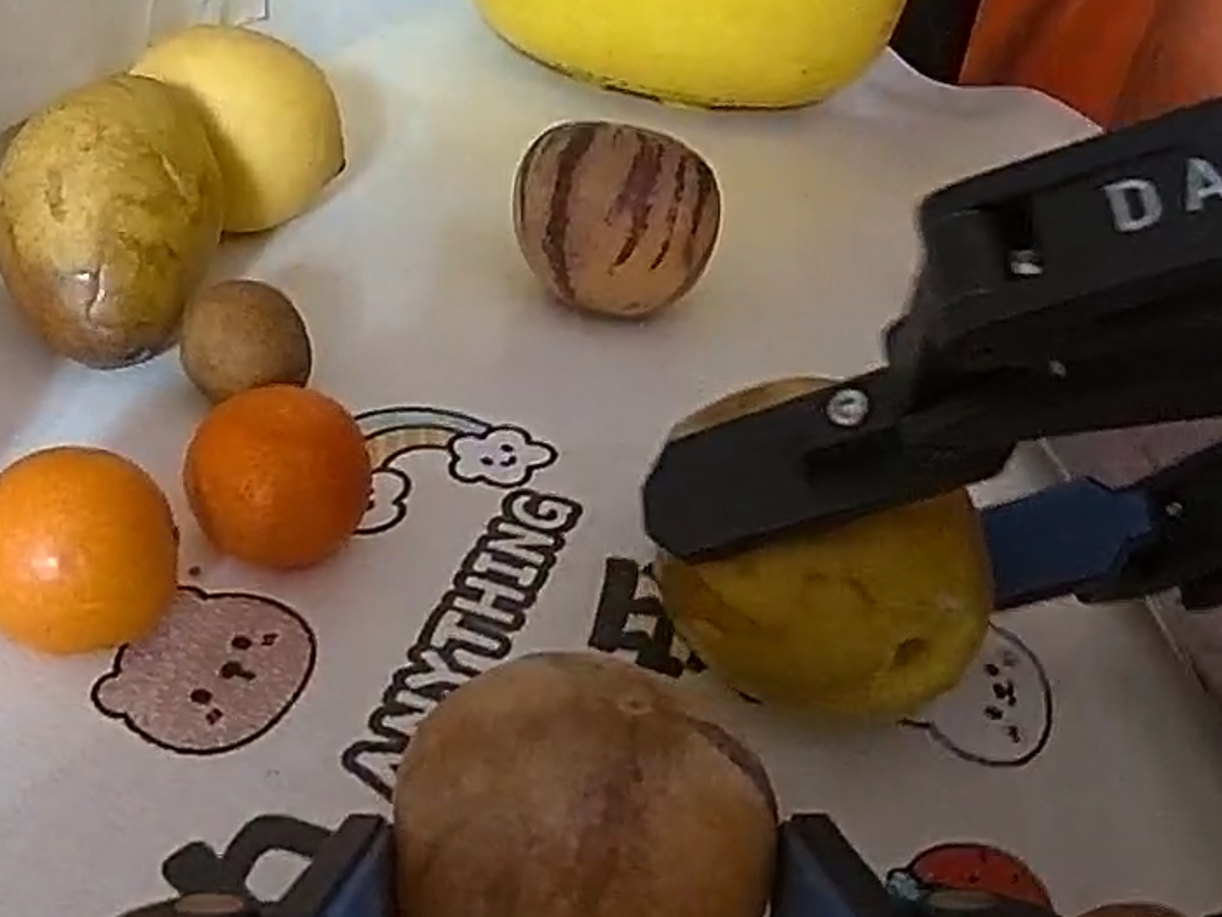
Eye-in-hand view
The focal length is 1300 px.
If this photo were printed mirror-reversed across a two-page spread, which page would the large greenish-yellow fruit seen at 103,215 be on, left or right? right
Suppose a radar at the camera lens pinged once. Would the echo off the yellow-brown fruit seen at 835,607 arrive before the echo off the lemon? yes
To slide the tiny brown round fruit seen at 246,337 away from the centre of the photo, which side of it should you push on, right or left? right
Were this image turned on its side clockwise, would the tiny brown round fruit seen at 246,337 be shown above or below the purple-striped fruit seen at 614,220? above
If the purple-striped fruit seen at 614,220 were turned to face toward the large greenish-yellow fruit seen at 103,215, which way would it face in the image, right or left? left
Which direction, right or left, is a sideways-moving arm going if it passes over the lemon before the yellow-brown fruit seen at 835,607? right
